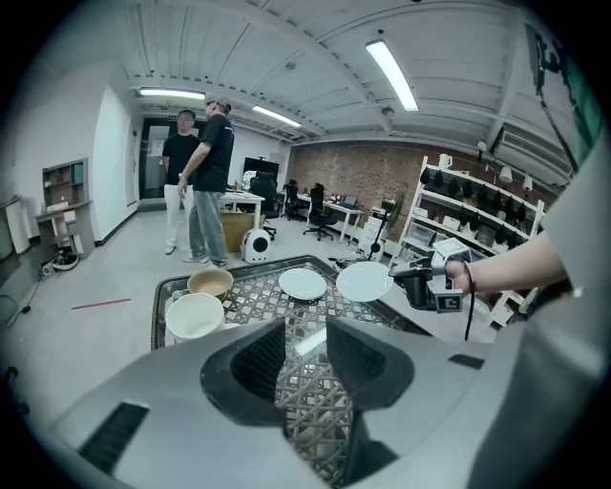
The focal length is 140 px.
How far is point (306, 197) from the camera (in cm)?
417.3
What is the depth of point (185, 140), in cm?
108.3
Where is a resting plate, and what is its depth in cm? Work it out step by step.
Position in the image: (303, 283)
Endpoints: (279, 285), (326, 285)
Apparent size = 326 - 279 = 47 px
Actual size ≈ 16.1 cm
Depth = focal length · actual size / apparent size = 140 · 16.1 / 47 = 48.0 cm
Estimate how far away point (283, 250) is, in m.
2.261
